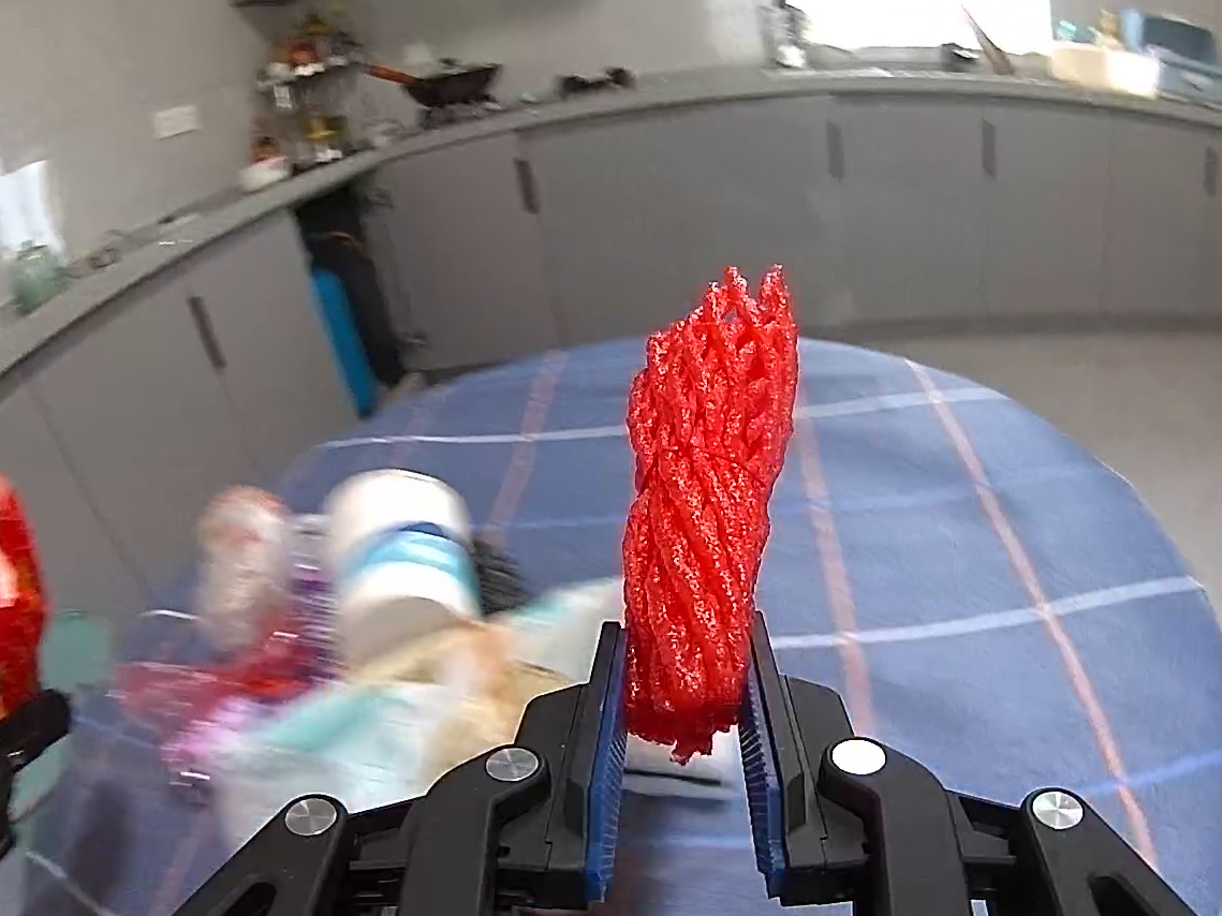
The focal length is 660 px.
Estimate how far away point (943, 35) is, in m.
1.718
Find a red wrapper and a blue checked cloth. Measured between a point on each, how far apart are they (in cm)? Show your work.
Red wrapper: at (713, 390), depth ≈ 13.5 cm
Blue checked cloth: at (1000, 612), depth ≈ 25.9 cm
Difference across the image ≈ 15.5 cm
Depth difference = 25.9 − 13.5 = 12.4 cm
Total distance = √(difference across the image² + depth difference²) = √(15.5² + 12.4²) = 19.8 cm
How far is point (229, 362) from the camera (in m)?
1.049
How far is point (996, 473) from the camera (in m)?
0.336
